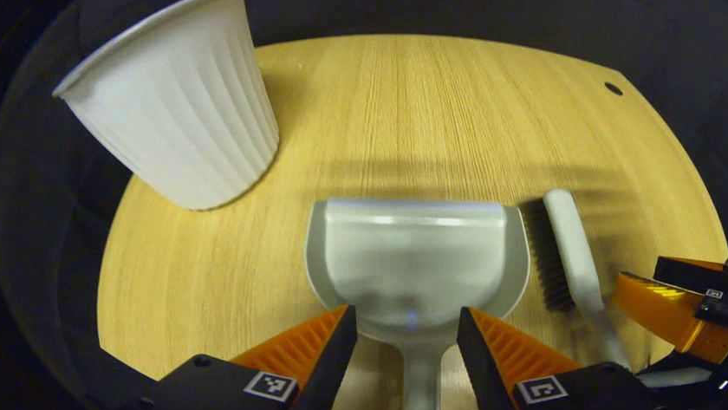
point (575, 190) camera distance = 219 millimetres
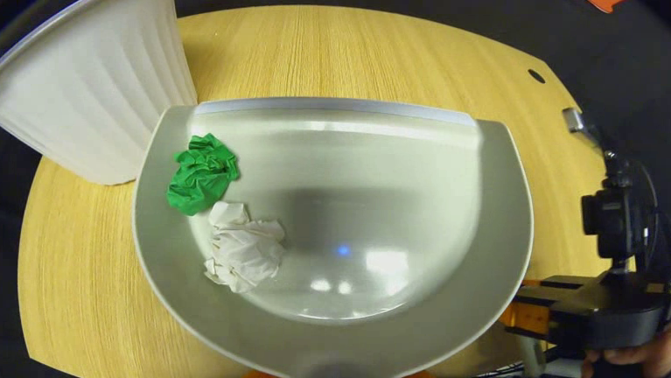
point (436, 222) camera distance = 148 millimetres
